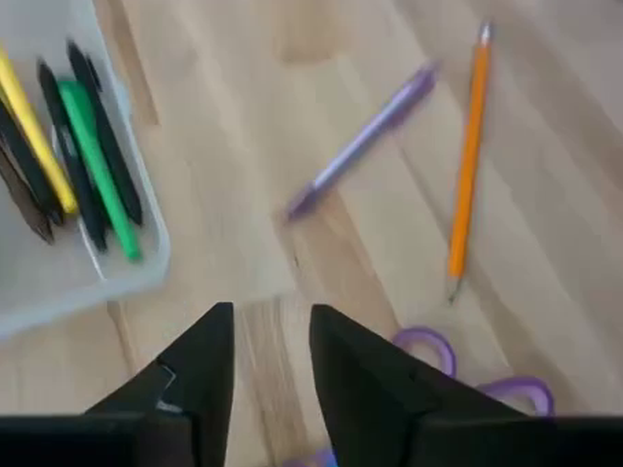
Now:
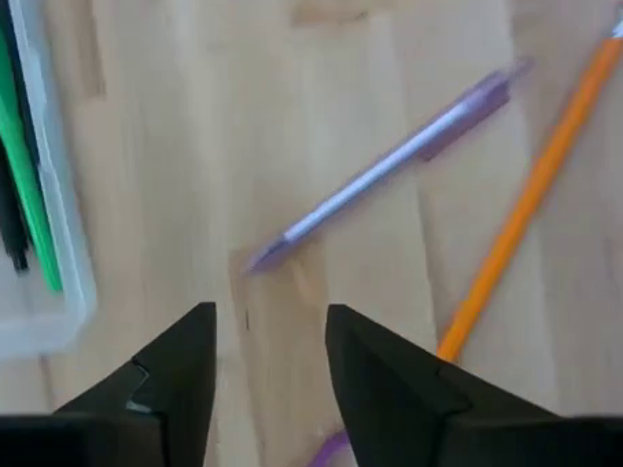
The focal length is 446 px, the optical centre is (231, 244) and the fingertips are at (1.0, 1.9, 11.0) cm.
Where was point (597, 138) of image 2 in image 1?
[501, 97]
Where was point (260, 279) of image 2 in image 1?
[299, 224]
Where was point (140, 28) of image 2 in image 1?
[182, 79]
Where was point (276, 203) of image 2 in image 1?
[297, 166]
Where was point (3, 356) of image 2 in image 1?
[82, 313]
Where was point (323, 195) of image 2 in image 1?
[330, 158]
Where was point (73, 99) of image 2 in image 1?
[136, 126]
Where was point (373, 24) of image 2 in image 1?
[336, 57]
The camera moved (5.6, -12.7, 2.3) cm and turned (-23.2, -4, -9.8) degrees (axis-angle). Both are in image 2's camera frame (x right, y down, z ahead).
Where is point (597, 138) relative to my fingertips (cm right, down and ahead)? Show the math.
Match in image 1: (501, 97)
Lens distortion: small
Corrected for the turn = (501, 97) rotated by (23.2, 4, 9.8) degrees = (666, -91)
Disparity in y = -91 − 138 = -229 px
Pixels from centre = -91 − 244 = -335 px
Depth = (focal length × move down − pixels from centre × move ahead) ÷ disparity = (446 × (-12.7) − (-335) × 2.3) ÷ (-229) = (-5664.2 − (-770.5)) ÷ (-229) = -4893.7 ÷ (-229) = 21.4 cm
Right of the camera ≈ 17.8 cm
Down from the camera ≈ -5.2 cm
From the fingertips = (right, down, depth) − fingertips = (17.8, -5.2, 21.4) − (1.0, 1.9, 11.0) = (16.8, -7.1, 10.4) cm
Would closing now pinch that exact spot? no
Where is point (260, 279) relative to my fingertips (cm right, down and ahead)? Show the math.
Match in image 1: (299, 224)
Lens distortion: small
Corrected for the turn = (299, 224) rotated by (23.2, 4, 9.8) degrees = (360, 45)
Disparity in y = 45 − 279 = -234 px
Pixels from centre = 45 − 244 = -199 px
Depth = (focal length × move down − pixels from centre × move ahead) ÷ disparity = (446 × (-12.7) − (-199) × 2.3) ÷ (-234) = (-5664.2 − (-457.7)) ÷ (-234) = -5206.5 ÷ (-234) = 22.2 cm
Right of the camera = (x − centre x) × depth ÷ focal length = (260 − 231) × 22.2 ÷ 446 = 1.4 cm
Down from the camera = (y − centre y) × depth ÷ focal length = (279 − 244) × 22.2 ÷ 446 = 1.7 cm
From the fingertips = (right, down, depth) − fingertips = (1.4, 1.7, 22.2) − (1.0, 1.9, 11.0) = (0.4, -0.2, 11.2) cm
Would closing now pinch that exact spot? no
